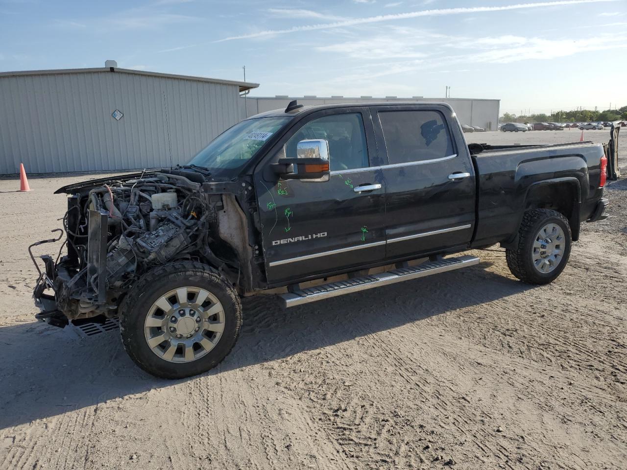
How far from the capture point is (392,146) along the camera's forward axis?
4.66 meters

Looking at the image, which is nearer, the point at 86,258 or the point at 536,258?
the point at 86,258

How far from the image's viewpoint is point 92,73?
18.9 metres

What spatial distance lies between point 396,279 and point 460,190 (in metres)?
1.16

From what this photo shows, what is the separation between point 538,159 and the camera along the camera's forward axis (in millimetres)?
5445

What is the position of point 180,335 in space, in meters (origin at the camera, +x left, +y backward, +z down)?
(1.02, -3.70, 0.76)

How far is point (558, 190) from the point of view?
19.2ft

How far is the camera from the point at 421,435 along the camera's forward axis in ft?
9.70

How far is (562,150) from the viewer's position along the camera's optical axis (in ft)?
18.4

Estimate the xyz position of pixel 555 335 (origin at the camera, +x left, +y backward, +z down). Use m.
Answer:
(-2.14, -4.30, 0.89)

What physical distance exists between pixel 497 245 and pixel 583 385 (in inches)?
166

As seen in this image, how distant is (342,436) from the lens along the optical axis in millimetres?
2977

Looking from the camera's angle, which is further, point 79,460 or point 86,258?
point 86,258

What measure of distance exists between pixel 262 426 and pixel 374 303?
237cm

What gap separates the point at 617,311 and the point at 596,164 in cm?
199

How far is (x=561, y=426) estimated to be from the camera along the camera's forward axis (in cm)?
302

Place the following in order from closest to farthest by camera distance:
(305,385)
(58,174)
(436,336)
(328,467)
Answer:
1. (328,467)
2. (305,385)
3. (436,336)
4. (58,174)

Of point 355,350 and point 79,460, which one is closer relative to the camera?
point 79,460

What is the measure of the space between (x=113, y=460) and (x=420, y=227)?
10.6 feet

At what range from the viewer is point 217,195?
12.9 feet

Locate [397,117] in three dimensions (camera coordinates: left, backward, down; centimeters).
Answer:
(-83, -477, -115)

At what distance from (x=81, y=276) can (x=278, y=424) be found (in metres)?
1.99

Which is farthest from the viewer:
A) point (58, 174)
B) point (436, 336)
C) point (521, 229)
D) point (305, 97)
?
point (305, 97)
